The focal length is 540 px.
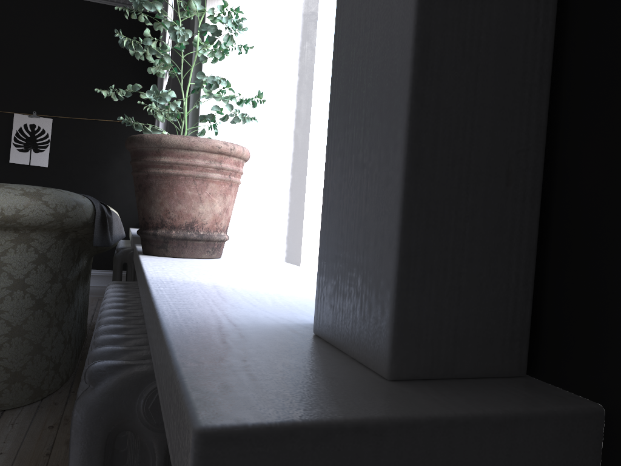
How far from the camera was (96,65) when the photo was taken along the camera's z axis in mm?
6452

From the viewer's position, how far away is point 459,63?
423mm

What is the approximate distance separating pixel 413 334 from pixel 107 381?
51cm

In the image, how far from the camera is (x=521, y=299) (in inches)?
17.9

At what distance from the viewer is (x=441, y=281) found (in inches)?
16.9

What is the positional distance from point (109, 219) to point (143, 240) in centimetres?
160

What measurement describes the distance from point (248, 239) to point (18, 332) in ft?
4.78

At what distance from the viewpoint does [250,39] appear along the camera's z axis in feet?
6.76

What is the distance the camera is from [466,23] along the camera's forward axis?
424 millimetres

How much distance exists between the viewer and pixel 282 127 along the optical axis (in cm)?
212

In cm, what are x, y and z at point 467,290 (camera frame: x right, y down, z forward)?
(13, 4, 44)

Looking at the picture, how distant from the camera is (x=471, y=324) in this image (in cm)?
44

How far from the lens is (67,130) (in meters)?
6.39

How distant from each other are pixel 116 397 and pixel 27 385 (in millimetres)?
2413

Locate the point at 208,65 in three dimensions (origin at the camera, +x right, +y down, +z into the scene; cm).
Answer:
(-37, -64, 193)

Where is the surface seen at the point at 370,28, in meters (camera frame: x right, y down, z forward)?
(0.05, -0.19, 0.48)

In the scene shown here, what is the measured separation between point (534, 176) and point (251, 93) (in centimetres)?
175

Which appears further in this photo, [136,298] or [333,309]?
[136,298]

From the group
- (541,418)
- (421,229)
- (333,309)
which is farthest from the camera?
(333,309)

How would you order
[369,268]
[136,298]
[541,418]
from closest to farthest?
[541,418] < [369,268] < [136,298]

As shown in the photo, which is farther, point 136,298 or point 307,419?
point 136,298

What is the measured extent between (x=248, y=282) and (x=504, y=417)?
2.39ft

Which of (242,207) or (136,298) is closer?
(136,298)
